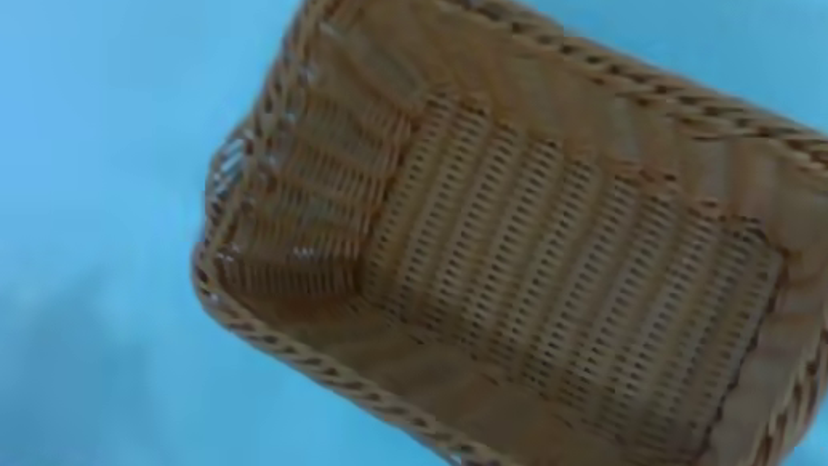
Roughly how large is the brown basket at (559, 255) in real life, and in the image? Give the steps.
True size ≈ 31.5 cm
Edge pixels: (253, 106), (824, 396)
Apparent size = √((824 - 253)² + (396 - 106)²) = 640 px
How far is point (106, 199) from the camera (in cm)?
67.2
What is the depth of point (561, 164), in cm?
56.9
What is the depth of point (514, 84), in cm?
51.7
